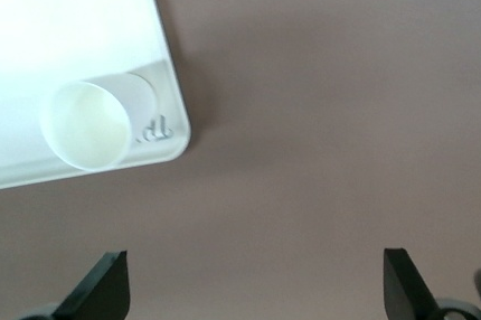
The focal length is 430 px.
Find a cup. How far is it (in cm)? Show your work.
Location: (92, 119)
Opposite edges: (43, 133), (154, 114)
Apparent size = sqrt((154 - 43)**2 + (133 - 114)**2) = 113 px
Physical size ~ 9.6 cm
Depth = focal length * physical size / apparent size = 430 * 9.6 / 113 = 36.5 cm
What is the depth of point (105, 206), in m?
0.460
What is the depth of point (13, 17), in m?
0.417
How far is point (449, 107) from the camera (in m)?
0.389
